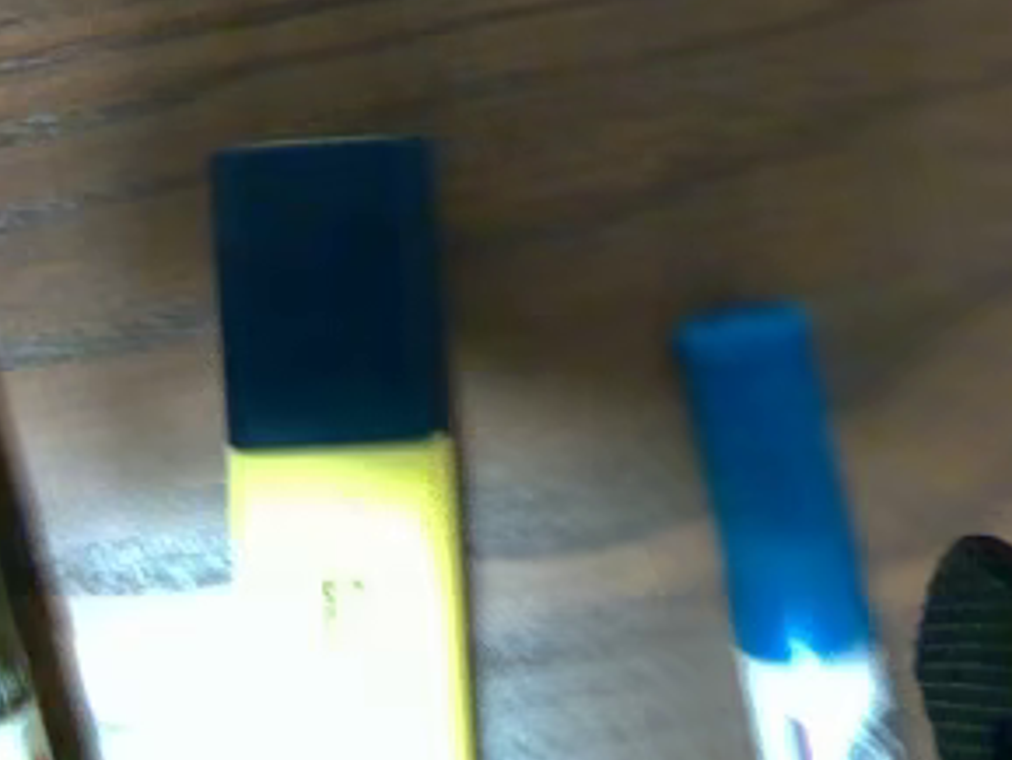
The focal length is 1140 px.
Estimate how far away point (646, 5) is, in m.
0.139
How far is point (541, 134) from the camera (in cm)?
14.0
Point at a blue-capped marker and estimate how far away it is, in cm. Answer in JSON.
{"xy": [821, 702], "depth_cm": 12.4}
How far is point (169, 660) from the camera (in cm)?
14.1
